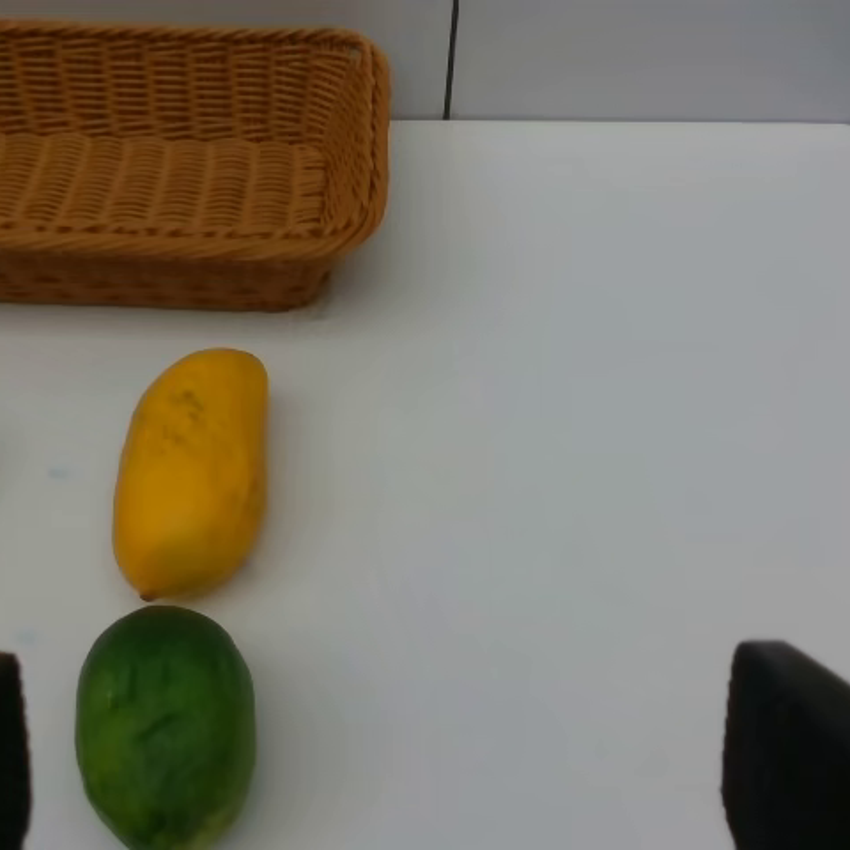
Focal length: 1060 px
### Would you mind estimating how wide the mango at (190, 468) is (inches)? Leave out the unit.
2.3

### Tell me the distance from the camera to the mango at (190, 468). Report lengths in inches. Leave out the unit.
16.0

